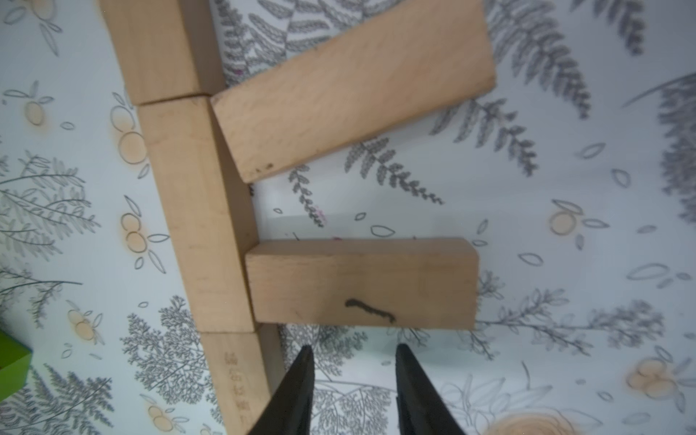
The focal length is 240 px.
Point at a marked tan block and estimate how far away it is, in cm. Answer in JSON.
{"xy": [371, 283], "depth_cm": 8.0}
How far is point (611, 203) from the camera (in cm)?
7.7
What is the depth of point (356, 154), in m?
0.084
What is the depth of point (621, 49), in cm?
6.8
